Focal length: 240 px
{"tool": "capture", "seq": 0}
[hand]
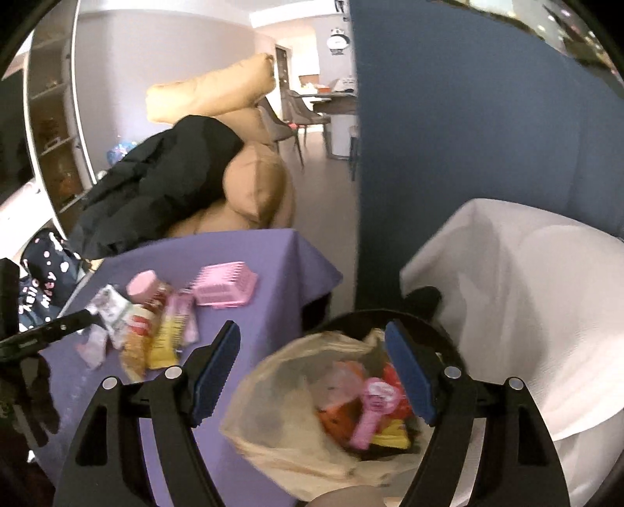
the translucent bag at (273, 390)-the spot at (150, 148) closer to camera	The translucent bag at (273, 390).
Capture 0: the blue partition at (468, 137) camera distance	229 mm.
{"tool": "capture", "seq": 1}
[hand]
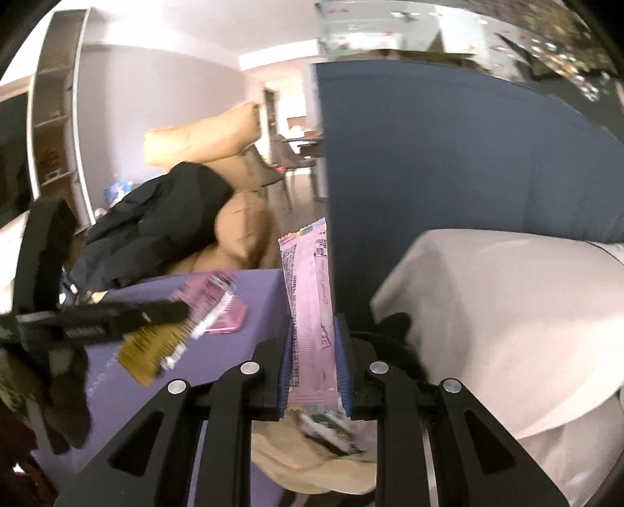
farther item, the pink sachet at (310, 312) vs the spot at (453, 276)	The spot at (453, 276).
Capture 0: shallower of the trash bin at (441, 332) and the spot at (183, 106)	The trash bin at (441, 332).
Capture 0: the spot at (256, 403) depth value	191 mm.
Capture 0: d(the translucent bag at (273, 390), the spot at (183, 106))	1143 mm.
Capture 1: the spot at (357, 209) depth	379 mm.
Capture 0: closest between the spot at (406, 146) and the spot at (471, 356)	The spot at (471, 356).
